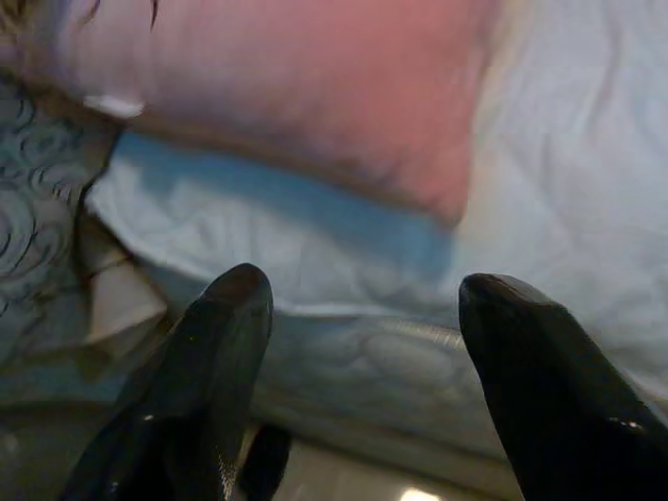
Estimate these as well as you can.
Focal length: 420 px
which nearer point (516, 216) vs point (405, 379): Point (516, 216)
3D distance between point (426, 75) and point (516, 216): 0.094 meters
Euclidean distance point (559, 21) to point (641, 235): 0.167 meters
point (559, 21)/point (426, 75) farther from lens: Point (559, 21)
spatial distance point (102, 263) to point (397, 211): 0.229 meters
